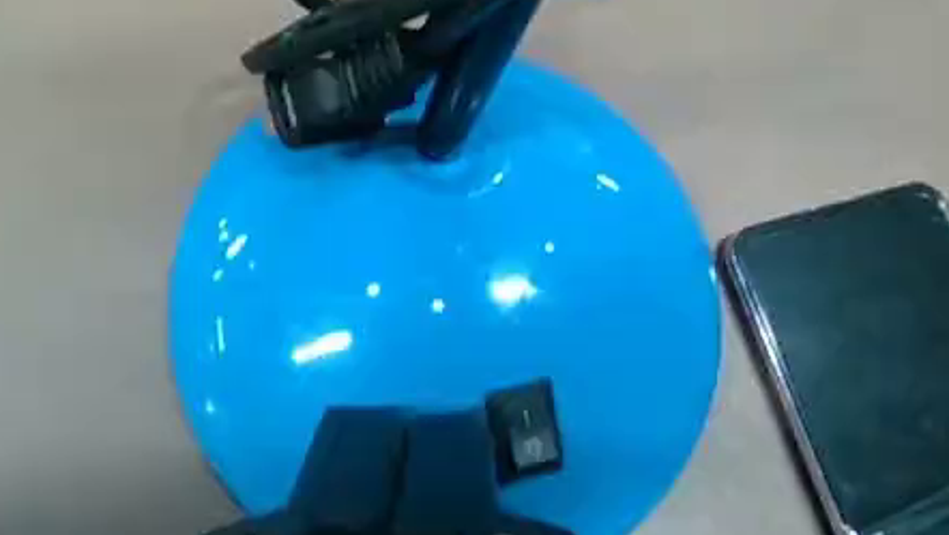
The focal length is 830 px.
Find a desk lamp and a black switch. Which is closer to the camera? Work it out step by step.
Desk lamp: pixel (454, 293), depth ≈ 21.3 cm
Black switch: pixel (527, 430), depth ≈ 17.3 cm
Compare the depths: 17.3 < 21.3
Answer: black switch
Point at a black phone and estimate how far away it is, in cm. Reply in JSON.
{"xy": [900, 426], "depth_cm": 21.8}
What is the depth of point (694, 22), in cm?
25.9
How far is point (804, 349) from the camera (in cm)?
22.2
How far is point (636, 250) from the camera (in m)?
0.221
